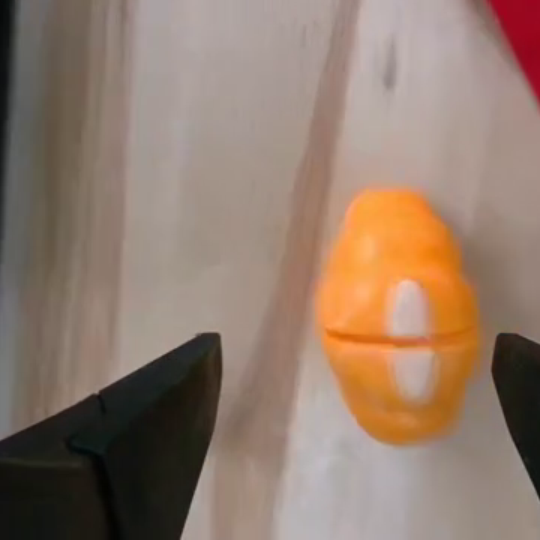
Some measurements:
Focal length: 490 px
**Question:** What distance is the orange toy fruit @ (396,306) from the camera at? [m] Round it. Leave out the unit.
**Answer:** 0.12

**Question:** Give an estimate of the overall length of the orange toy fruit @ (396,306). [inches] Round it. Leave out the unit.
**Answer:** 3

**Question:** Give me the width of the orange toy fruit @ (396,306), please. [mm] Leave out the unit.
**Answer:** 40

